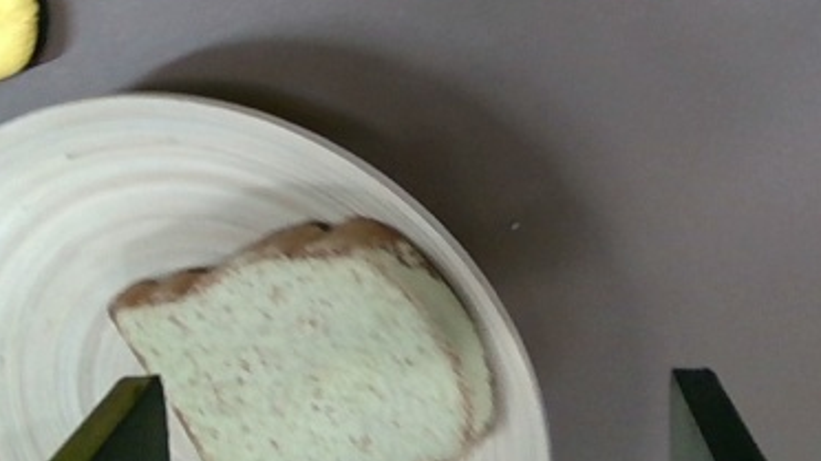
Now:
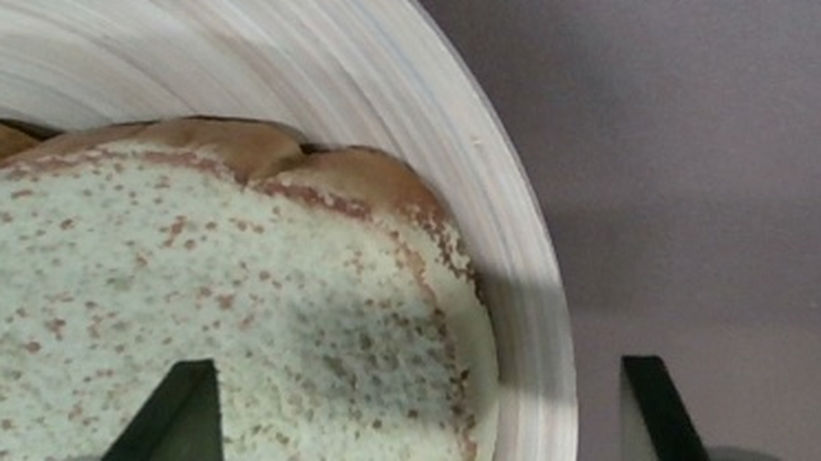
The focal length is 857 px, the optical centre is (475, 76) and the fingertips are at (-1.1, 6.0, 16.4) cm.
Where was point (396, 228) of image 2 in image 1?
[365, 254]
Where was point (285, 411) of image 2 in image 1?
[366, 372]
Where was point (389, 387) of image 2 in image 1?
[403, 339]
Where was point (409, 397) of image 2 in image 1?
[414, 341]
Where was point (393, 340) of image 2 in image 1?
[392, 313]
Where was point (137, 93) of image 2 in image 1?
[241, 233]
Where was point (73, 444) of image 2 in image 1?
[278, 430]
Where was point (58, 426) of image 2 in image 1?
[269, 422]
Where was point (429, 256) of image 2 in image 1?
[389, 263]
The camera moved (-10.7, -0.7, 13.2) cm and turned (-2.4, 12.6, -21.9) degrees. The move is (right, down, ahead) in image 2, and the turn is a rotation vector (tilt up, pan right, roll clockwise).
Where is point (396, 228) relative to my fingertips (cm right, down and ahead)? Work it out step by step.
Match in image 1: (365, 254)
Lens distortion: small
With the camera's turn undone = (365, 254) rotated by (2.4, -12.6, 21.9) degrees = (114, 134)
Parallax in x = 114 − 396 = -282 px
Pixels from centre = 114 − 475 = -361 px
Depth = (focal length × move right − pixels from centre × move ahead) ÷ parallax = (857 × (-10.7) − (-361) × 13.2) ÷ (-282) = (-9169.9 − (-4765.2)) ÷ (-282) = -4404.7 ÷ (-282) = 15.6 cm
Right of the camera = (x − centre x) × depth ÷ focal length = (396 − 475) × 15.6 ÷ 857 = -1.4 cm
Down from the camera = (y − centre y) × depth ÷ focal length = (228 − 76) × 15.6 ÷ 857 = 2.8 cm
Offset = (right, down, depth) − fingertips = (-1.4, 2.8, 15.6) − (-1.1, 6.0, 16.4) = (-0.3, -3.2, -0.8) cm
Between the fingers? no
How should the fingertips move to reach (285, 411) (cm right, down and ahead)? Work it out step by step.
Match in image 1: (366, 372)
Lens distortion: small
With the camera's turn undone = (366, 372) rotated by (2.4, -12.6, 21.9) degrees = (68, 250)
Parallax in x = 68 − 285 = -217 px
Pixels from centre = 68 − 475 = -407 px
Depth = (focal length × move right − pixels from centre × move ahead) ÷ parallax = (857 × (-10.7) − (-407) × 13.2) ÷ (-217) = (-9169.9 − (-5372.4)) ÷ (-217) = -3797.5 ÷ (-217) = 17.5 cm
Right of the camera = (x − centre x) × depth ÷ focal length = (285 − 475) × 17.5 ÷ 857 = -3.9 cm
Down from the camera = (y − centre y) × depth ÷ focal length = (411 − 76) × 17.5 ÷ 857 = 6.8 cm
Offset = (right, down, depth) − fingertips = (-3.9, 6.8, 17.5) − (-1.1, 6.0, 16.4) = (-2.8, 0.8, 1.1) cm
Between the fingers? maybe
